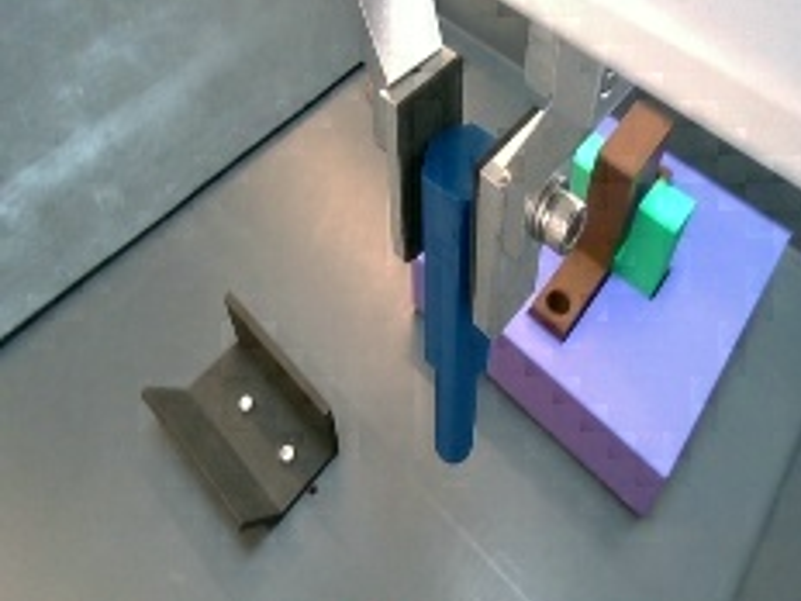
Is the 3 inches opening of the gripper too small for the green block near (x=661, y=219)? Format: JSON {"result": false}
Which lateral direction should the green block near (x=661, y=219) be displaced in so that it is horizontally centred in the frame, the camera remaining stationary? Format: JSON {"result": "left"}
